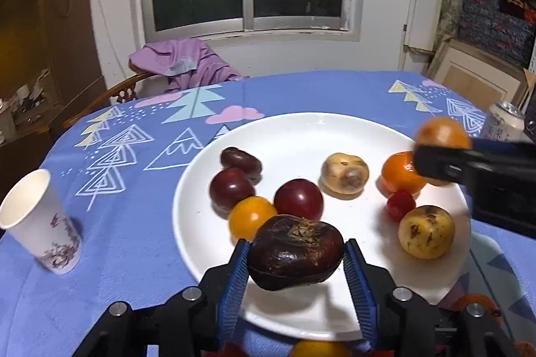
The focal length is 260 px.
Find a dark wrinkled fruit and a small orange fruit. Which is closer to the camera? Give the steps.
Dark wrinkled fruit: pixel (295, 251), depth ≈ 10.3 cm
Small orange fruit: pixel (250, 216), depth ≈ 17.3 cm
Depths: 10.3 < 17.3
Closer: dark wrinkled fruit
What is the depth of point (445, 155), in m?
0.12
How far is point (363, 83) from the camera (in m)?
0.48
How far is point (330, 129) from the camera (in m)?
0.30
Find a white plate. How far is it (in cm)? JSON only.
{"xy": [300, 133], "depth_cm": 29.7}
